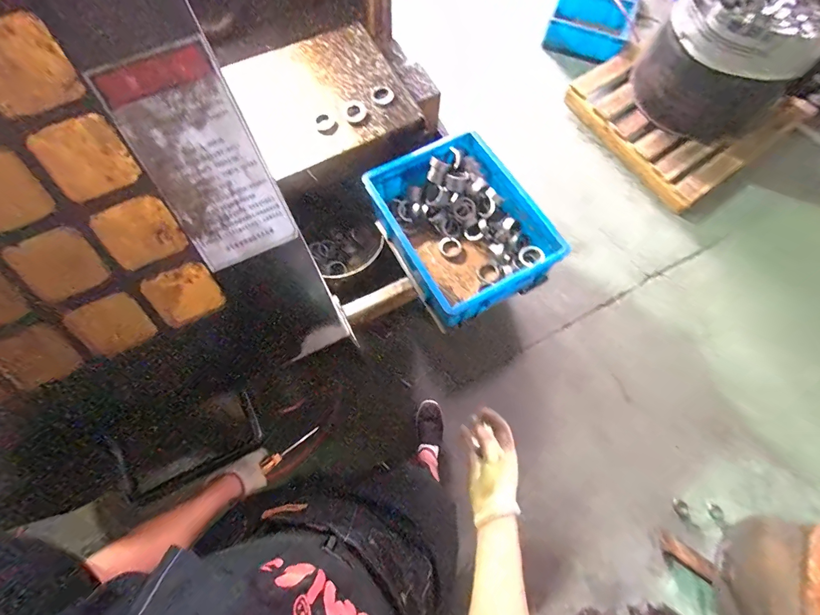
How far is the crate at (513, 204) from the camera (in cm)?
77.4
